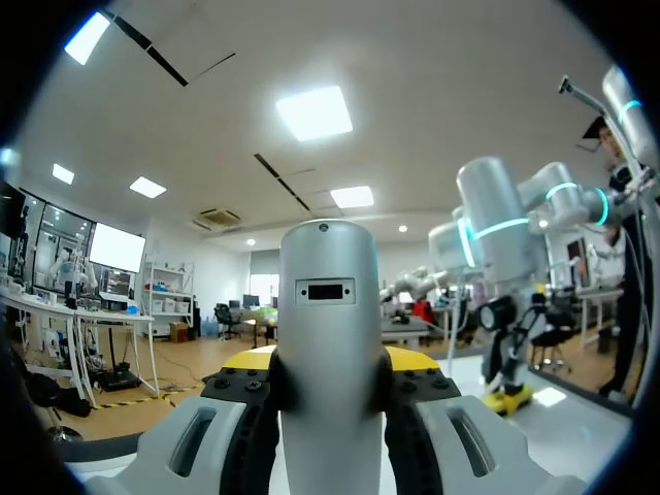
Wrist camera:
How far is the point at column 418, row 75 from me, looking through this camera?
128.8 cm from the camera.

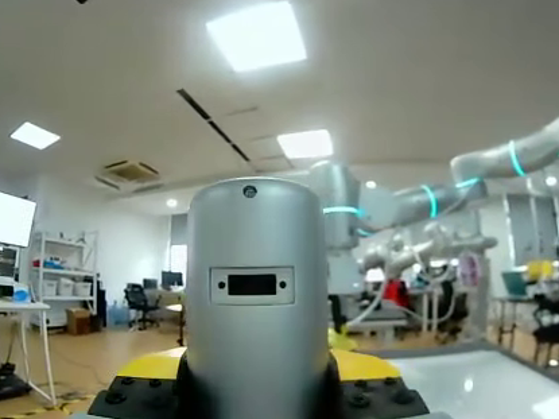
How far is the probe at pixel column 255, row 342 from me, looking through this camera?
7.5 cm from the camera.

